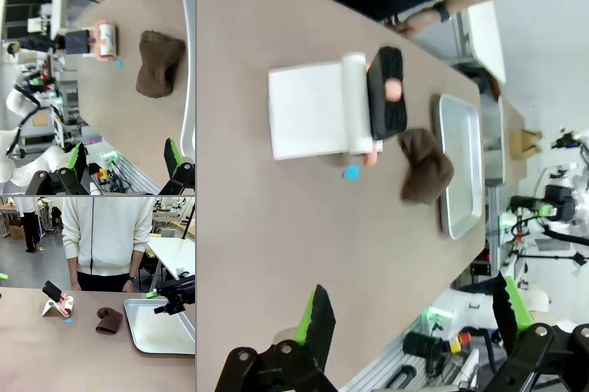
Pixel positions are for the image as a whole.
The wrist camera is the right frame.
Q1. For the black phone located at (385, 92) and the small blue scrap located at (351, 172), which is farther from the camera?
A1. Looks like the small blue scrap.

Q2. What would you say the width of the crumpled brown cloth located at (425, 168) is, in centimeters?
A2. Maybe 8.7cm.

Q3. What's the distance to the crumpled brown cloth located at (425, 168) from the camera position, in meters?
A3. 0.561m.

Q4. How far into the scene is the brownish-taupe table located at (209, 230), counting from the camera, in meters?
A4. About 0.240m from the camera.

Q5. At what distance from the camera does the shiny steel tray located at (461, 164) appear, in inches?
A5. It's 32.9in away.

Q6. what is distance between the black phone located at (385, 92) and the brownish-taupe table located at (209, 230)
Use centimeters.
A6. Roughly 20.7cm in a straight line.

